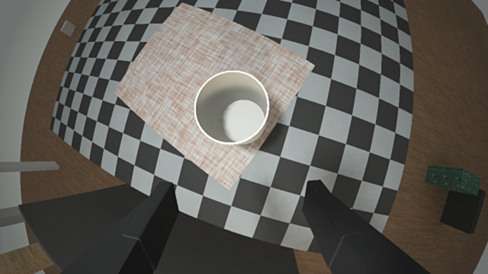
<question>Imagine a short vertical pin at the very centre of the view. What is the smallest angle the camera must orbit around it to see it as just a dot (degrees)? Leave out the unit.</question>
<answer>8</answer>
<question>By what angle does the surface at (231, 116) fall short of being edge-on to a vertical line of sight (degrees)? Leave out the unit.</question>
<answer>90</answer>
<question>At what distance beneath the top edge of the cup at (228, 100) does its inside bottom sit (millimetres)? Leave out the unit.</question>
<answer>120</answer>
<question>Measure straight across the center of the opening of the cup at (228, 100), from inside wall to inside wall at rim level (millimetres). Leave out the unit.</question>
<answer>85</answer>
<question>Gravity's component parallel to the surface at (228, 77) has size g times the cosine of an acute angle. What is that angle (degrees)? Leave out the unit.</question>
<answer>1</answer>
